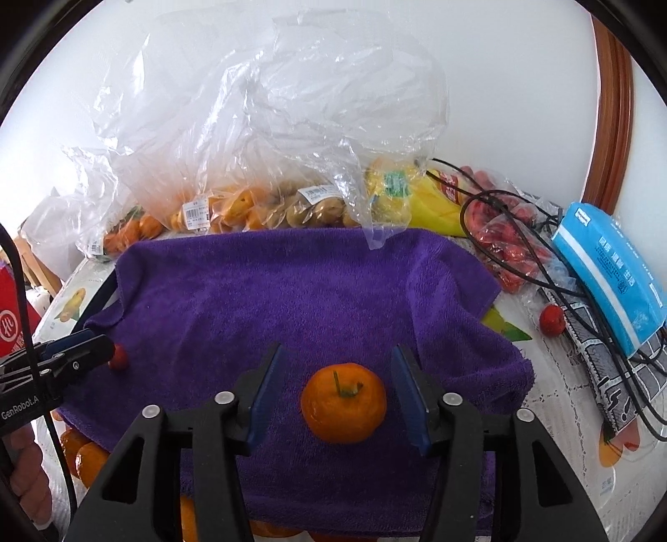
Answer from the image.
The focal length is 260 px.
- How far is it from the purple towel @ column 292, row 299 over to the mandarin @ column 343, row 402? Reply in plain English.
- The purple towel @ column 292, row 299 and the mandarin @ column 343, row 402 are 0.112 meters apart.
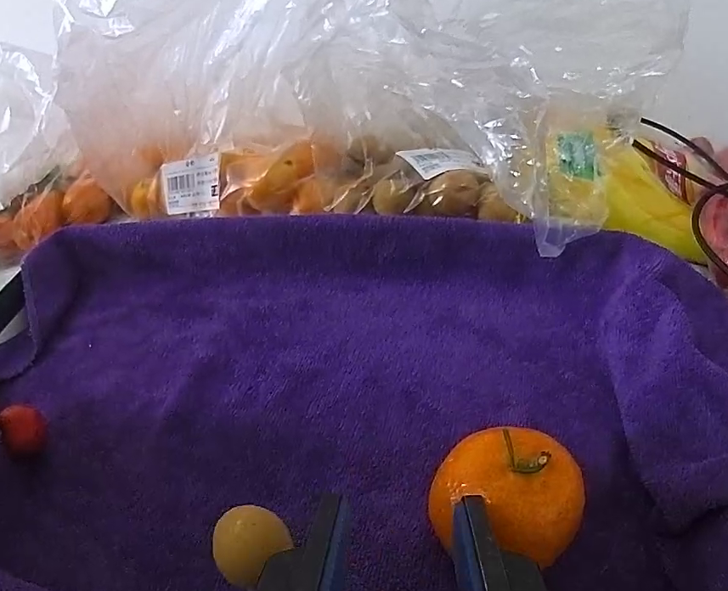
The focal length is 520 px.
- How far is it from the small yellow-brown fruit @ column 247, row 544 over to the stem @ column 525, row 464? Reply in plain English.
- The small yellow-brown fruit @ column 247, row 544 and the stem @ column 525, row 464 are 0.077 meters apart.
